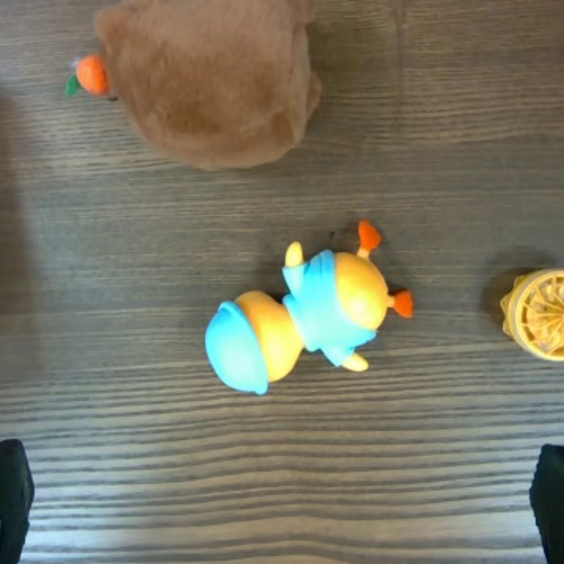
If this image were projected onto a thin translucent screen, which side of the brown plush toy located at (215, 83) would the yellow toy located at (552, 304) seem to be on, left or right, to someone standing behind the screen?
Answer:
left
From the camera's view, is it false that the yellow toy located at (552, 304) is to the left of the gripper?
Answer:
yes
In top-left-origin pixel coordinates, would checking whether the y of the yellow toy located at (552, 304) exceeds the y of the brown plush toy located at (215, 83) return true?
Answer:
yes
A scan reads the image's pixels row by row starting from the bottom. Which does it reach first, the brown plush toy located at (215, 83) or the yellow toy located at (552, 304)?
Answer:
the yellow toy
